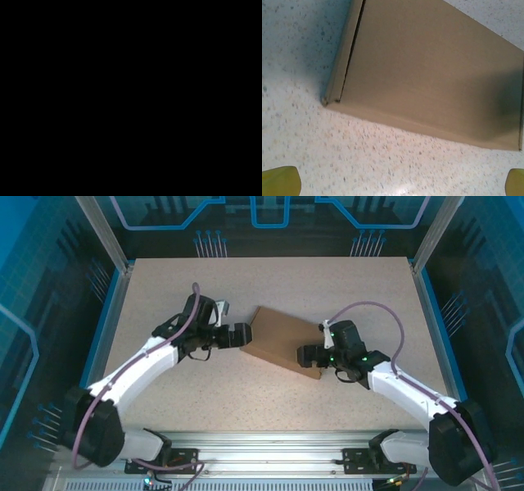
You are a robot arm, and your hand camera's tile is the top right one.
[request] Measured only along the gripper's pointing direction, how far away from the fingertips is the paper box at pixel (436, 71)? Tell me briefly.
[reply] 16.4 cm.
[request] Give the lateral move that would center the gripper on the paper box at pixel (436, 71). Tell me briefly.
[reply] Looks like 3.9 cm to the right.
